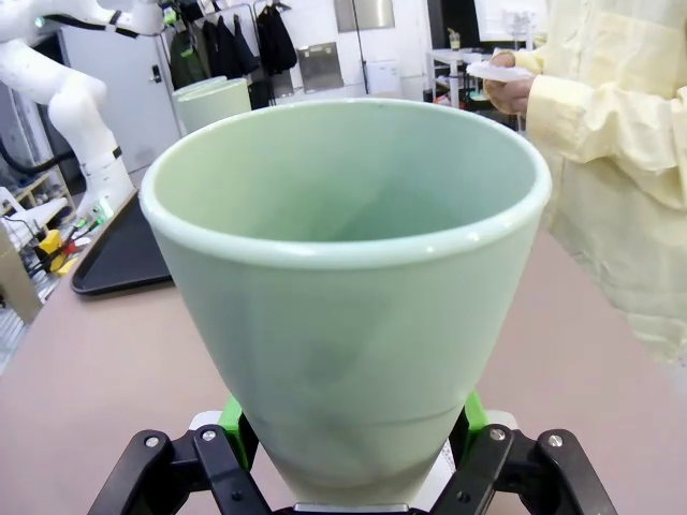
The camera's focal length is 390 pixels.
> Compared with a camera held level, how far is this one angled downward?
approx. 34°
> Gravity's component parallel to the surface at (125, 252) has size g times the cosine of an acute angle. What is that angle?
approx. 89°
